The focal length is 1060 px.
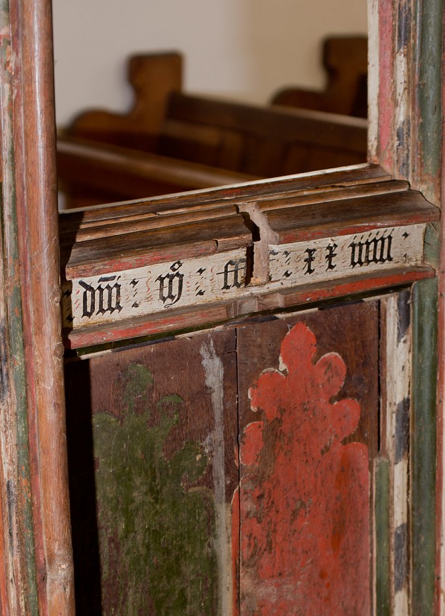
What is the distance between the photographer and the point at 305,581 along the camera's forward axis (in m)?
1.55

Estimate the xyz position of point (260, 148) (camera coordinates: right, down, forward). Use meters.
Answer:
(0.11, -0.45, 2.97)

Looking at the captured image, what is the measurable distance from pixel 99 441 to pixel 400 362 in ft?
1.52

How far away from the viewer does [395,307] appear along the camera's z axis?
59.3 inches

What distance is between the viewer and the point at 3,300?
1177 mm

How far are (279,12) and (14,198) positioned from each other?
2447 millimetres

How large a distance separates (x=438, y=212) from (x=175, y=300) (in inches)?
16.2

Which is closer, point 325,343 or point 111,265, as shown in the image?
point 111,265

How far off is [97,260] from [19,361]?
0.48 feet

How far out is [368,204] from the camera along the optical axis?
142 centimetres

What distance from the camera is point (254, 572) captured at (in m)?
1.50

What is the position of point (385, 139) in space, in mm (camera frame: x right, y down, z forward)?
(227, -234, 1470)

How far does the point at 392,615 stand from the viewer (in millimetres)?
1619

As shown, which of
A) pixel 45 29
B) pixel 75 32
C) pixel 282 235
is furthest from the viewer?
pixel 75 32

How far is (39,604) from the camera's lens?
1265 millimetres

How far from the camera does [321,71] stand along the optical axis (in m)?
3.55

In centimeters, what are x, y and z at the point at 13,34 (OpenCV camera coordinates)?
(-22, -29, 111)

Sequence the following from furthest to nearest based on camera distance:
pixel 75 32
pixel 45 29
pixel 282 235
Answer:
pixel 75 32
pixel 282 235
pixel 45 29

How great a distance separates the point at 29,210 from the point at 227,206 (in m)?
0.30

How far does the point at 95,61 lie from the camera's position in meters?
3.20

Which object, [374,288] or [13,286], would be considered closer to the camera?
[13,286]

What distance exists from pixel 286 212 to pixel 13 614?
0.60 meters

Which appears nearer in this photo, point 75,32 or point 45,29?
point 45,29
